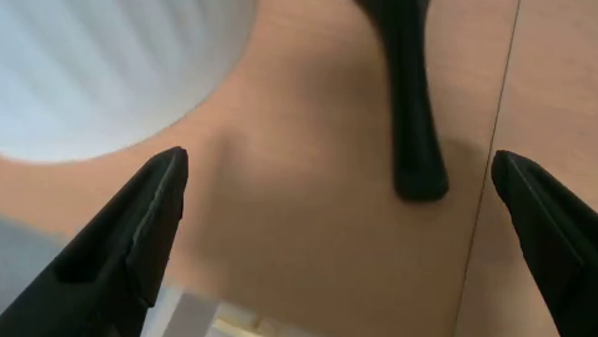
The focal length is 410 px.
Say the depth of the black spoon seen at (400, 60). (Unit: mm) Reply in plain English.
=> The camera sees the black spoon seen at (400, 60) at a depth of 213 mm.
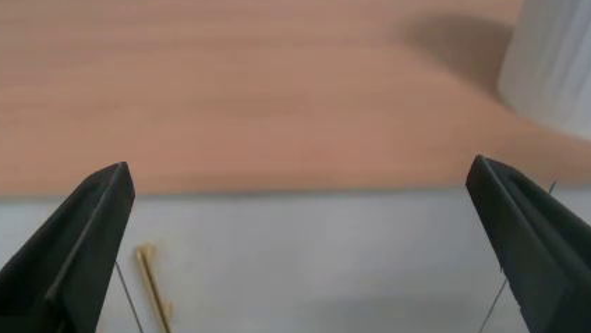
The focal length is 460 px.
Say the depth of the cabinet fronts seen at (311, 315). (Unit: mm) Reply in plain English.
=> The camera sees the cabinet fronts seen at (311, 315) at a depth of 510 mm.
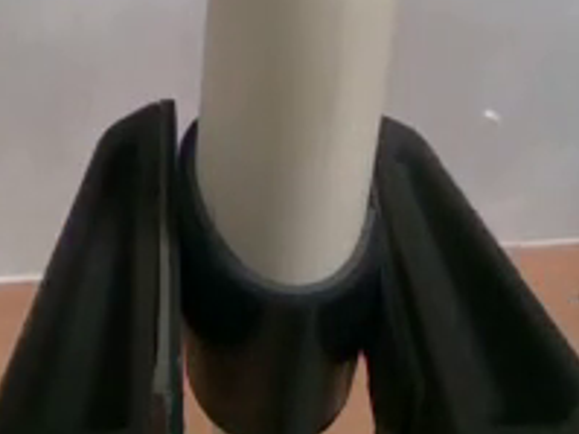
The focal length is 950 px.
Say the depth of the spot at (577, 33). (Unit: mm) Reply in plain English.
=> The camera sees the spot at (577, 33) at a depth of 793 mm.
